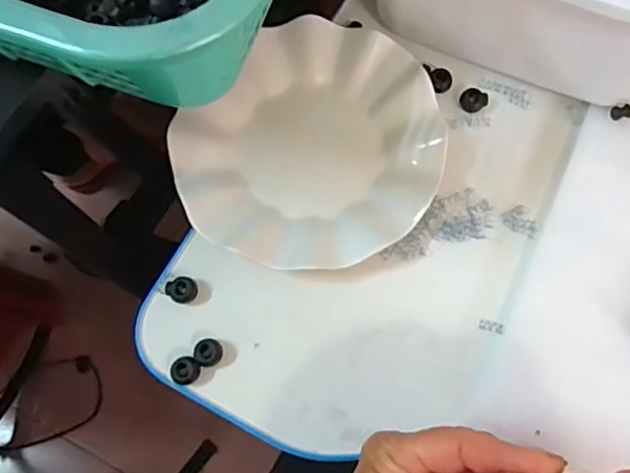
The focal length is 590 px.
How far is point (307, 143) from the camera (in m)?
0.398
